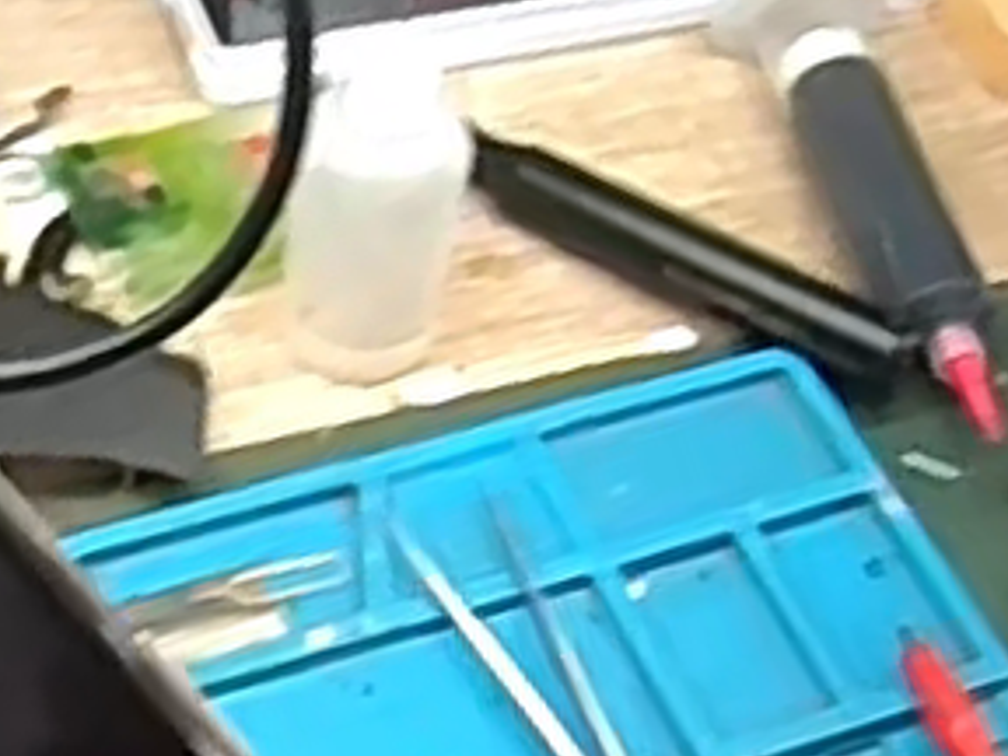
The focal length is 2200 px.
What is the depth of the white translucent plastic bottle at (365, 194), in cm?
45.5
